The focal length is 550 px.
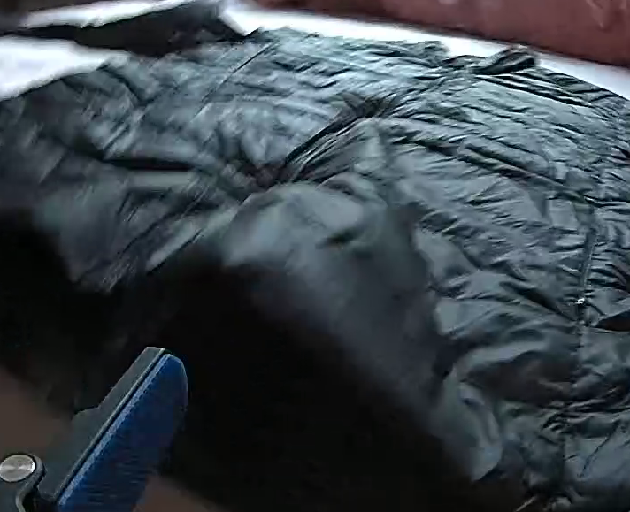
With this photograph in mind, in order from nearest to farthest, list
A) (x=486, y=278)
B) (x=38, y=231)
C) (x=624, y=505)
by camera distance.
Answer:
(x=624, y=505) → (x=38, y=231) → (x=486, y=278)

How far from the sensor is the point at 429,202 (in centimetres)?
26.1

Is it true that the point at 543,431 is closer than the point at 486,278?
Yes

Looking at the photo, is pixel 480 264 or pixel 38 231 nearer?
pixel 38 231

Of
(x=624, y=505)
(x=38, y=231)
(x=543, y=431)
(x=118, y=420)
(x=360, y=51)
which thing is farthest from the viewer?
(x=360, y=51)

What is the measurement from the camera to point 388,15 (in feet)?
3.77

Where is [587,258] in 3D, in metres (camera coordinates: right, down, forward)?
(0.127, 0.003, 0.233)

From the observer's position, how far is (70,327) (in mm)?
172

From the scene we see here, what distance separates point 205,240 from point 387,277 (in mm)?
56

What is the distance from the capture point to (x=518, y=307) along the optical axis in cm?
19.1

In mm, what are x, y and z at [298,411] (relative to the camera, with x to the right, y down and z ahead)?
(-5, 40, 136)

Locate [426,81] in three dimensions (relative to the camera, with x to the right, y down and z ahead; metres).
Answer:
(0.118, -0.188, 0.559)

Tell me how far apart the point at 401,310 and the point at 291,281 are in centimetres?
3.8

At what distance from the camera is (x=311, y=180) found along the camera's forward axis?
263 mm

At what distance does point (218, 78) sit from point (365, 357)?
0.40m

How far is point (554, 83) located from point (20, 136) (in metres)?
0.60

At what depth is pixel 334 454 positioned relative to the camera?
133mm

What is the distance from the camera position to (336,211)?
0.18 metres

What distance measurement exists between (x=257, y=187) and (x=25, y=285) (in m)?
0.13

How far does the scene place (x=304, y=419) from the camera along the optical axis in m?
0.14

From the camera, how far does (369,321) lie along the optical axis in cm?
14.4

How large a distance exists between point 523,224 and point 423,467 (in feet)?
0.55
